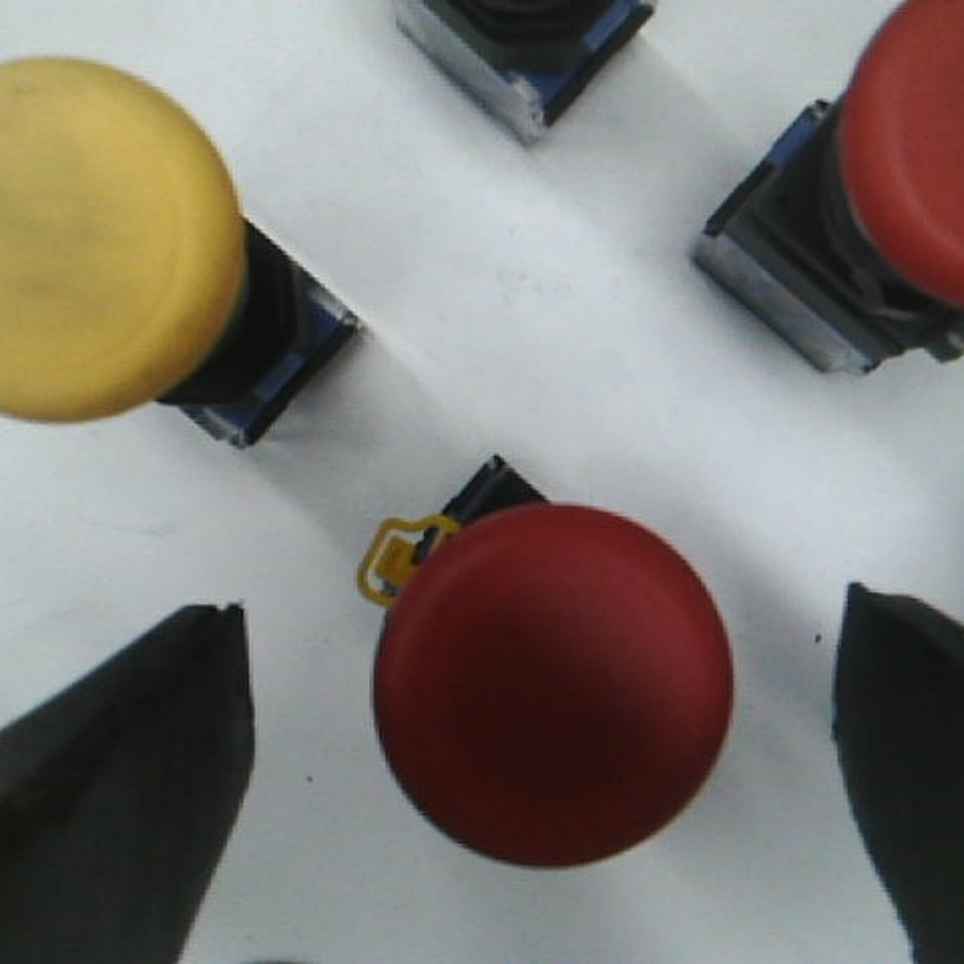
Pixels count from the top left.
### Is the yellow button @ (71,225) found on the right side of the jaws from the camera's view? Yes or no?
no

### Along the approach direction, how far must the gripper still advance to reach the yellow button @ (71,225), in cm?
Something like 0.7 centimetres.

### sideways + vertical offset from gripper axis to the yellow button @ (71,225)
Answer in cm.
Move 4.8 centimetres to the left and 5.6 centimetres up.

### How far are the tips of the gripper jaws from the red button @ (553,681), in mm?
approx 15 millimetres

